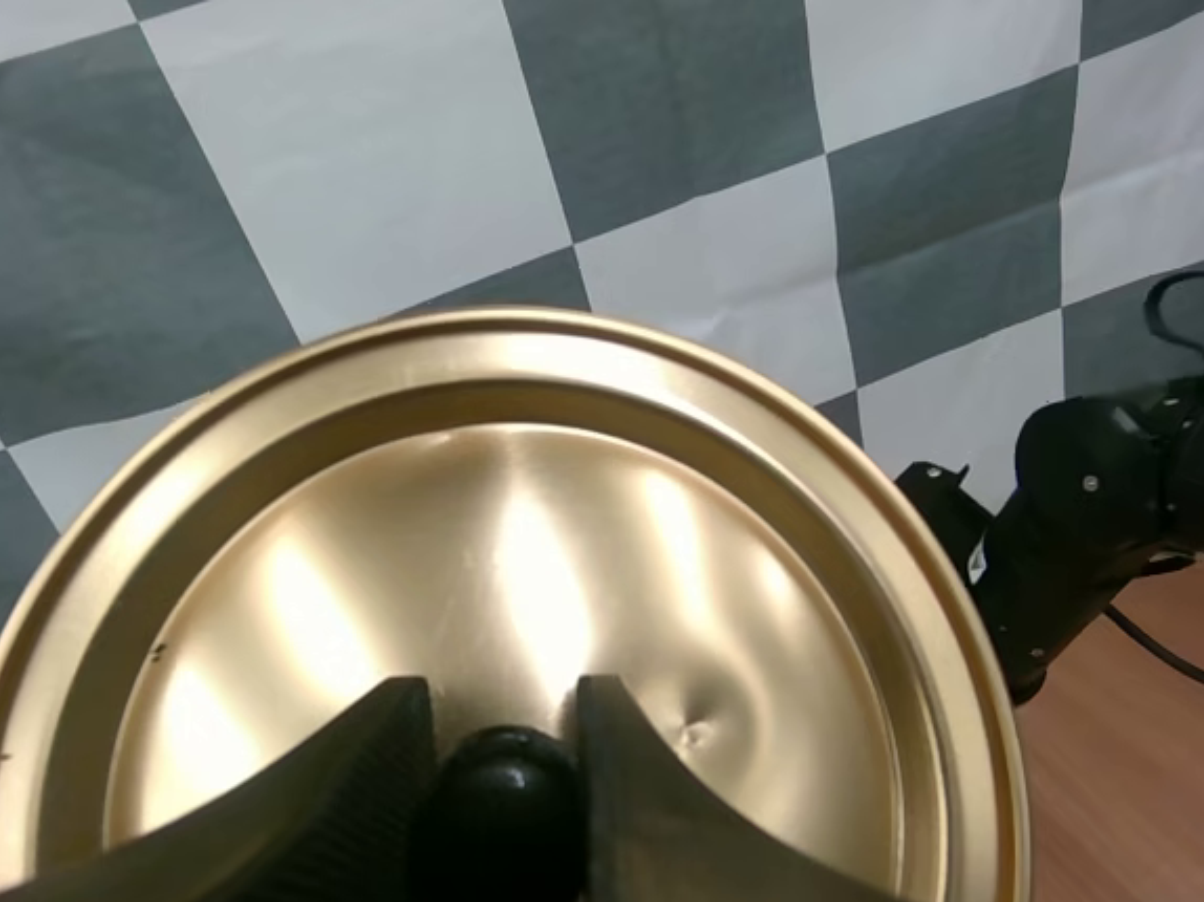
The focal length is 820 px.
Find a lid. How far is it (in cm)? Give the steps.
Pixel: (502, 504)
Edge pixels: (32, 583), (997, 678)
Apparent size = sqrt((997 - 32)**2 + (678 - 583)**2) = 970 px
True size ~ 16.0 cm
Distance from the camera = focal length * true size / apparent size = 820 * 16.0 / 970 = 13.5 cm
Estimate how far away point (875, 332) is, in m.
0.535
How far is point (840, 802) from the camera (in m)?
0.144
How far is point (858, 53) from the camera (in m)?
0.446
